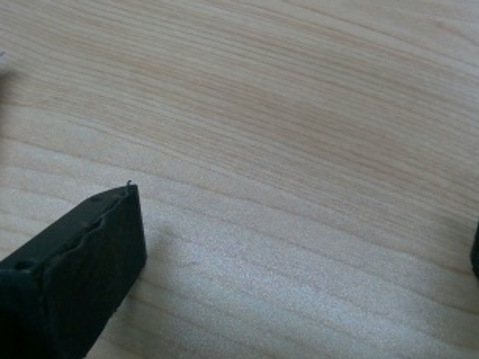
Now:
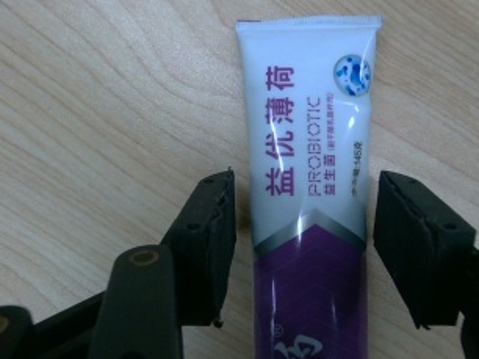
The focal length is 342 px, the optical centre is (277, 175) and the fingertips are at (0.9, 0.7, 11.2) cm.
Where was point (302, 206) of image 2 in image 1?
out of view
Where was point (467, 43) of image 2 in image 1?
[102, 62]
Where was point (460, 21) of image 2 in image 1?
[97, 50]
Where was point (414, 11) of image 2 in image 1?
[55, 52]
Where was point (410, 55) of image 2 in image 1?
[49, 81]
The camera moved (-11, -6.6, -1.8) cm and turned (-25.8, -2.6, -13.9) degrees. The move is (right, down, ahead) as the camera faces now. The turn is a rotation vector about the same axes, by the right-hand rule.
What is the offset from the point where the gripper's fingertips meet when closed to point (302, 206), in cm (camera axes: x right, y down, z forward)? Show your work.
Same point in image 1: out of view, so can't triangulate
Estimated depth ≈ 9.8 cm
Right of the camera = (x - centre x) · depth / focal length = (302 - 277) · 9.8 / 342 = 0.7 cm
Down from the camera = (y - centre y) · depth / focal length = (206 - 175) · 9.8 / 342 = 0.9 cm
From the fingertips = (right, down, depth) - fingertips = (0.7, 0.9, 9.8) - (0.9, 0.7, 11.2) = (-0.2, 0.2, -1.4) cm
Between the fingers? yes
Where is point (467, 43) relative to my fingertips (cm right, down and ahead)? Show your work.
Same point in image 1: (102, 62)
Lens distortion: small
Corrected for the turn = (102, 62) rotated by (25.8, 2.6, 13.9) degrees = (128, -207)
Disparity in x = 128 - 467 = -339 px
Pixels from centre = 128 - 277 = -149 px
Depth = (focal length · move right - pixels from centre · move ahead) / disparity = (342 · (-11) - (-149) · (-1.8)) / (-339) = (-3762 - 268.2) / (-339) = -4030.2 / (-339) = 11.9 cm
Right of the camera = (x - centre x) · depth / focal length = (467 - 277) · 11.9 / 342 = 6.6 cm
Down from the camera = (y - centre y) · depth / focal length = (43 - 175) · 11.9 / 342 = -4.6 cm
From the fingertips = (right, down, depth) - fingertips = (6.6, -4.6, 11.9) - (0.9, 0.7, 11.2) = (5.7, -5.3, 0.7) cm
Between the fingers? no
